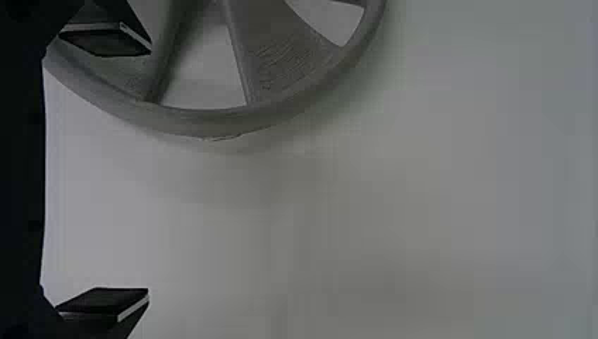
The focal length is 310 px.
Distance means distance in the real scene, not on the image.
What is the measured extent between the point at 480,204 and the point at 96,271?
33.1 cm

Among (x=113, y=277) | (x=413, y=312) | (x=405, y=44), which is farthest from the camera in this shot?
(x=405, y=44)

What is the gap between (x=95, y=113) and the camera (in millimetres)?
243

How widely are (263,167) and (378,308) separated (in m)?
0.156

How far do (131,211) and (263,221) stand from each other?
0.104 m

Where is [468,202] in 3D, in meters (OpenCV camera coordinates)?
(0.155, 0.028, 0.279)

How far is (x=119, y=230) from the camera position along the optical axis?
0.782 ft

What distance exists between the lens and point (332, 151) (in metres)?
0.268

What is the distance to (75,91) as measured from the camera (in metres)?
0.205

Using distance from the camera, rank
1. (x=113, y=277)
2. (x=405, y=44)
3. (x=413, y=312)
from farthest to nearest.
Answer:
(x=405, y=44), (x=413, y=312), (x=113, y=277)

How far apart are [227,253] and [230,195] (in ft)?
0.155

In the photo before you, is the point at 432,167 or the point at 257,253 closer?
the point at 257,253

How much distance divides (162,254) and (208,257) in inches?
1.39

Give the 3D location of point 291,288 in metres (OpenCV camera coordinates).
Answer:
(-0.008, 0.097, 0.252)

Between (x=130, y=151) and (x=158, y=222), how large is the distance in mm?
61

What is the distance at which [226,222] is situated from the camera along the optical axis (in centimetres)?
25.0

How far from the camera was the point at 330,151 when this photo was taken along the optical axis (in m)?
0.268

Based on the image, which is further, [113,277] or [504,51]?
[504,51]

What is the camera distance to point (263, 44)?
24.5 cm

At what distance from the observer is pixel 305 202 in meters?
0.261

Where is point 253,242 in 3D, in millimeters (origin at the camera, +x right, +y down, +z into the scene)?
(-39, 58, 252)

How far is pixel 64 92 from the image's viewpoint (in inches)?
9.47

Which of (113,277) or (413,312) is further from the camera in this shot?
(413,312)
